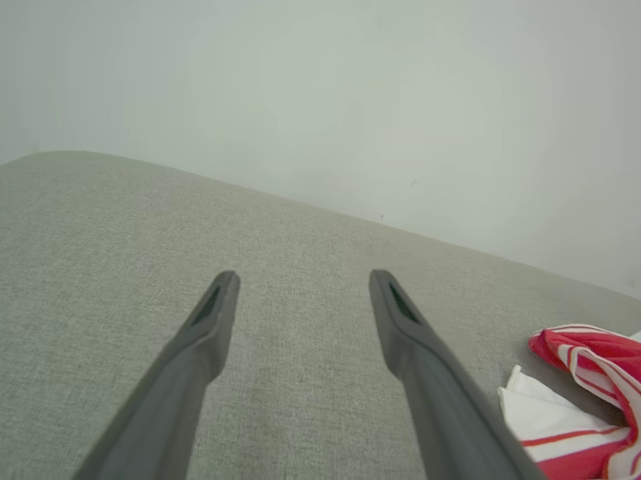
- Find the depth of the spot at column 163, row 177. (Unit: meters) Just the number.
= 0.381
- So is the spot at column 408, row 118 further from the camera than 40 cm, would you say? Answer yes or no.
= Yes.
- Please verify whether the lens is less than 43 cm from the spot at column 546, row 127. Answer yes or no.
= No.
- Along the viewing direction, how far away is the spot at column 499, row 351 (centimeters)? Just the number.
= 28.3
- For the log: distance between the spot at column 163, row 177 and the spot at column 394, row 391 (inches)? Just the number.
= 13.2
